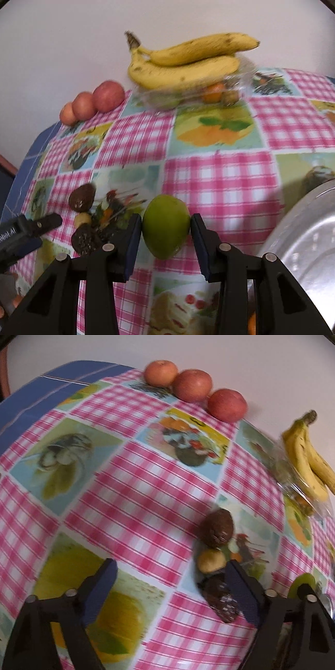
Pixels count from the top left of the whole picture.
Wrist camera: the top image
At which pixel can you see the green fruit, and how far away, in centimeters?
[165,225], 10.5 centimeters

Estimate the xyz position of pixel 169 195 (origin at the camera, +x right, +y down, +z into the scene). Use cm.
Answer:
(0.2, 2.2, 12.3)

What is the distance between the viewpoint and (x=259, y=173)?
0.140m

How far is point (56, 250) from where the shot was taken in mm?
178

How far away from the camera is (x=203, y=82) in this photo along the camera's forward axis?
184mm

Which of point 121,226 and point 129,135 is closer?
point 121,226

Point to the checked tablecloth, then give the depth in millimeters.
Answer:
(219, 180), 154 millimeters

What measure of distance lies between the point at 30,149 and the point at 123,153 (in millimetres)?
627

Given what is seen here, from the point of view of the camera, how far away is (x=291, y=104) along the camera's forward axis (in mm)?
178

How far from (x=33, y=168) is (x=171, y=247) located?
0.513 metres

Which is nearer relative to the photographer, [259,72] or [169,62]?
[169,62]

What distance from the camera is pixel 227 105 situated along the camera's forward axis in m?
0.212

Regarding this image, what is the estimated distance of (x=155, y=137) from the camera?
21.8 centimetres

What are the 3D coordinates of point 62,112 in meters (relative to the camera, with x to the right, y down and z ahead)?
(-0.297, -0.161, 0.360)

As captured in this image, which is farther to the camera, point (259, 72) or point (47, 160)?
point (47, 160)

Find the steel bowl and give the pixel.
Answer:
(320, 240)

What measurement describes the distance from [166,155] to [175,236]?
0.109 metres

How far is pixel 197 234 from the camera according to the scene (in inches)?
3.57

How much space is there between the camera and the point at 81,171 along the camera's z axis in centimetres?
24.5

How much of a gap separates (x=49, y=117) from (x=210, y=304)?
72.5 centimetres
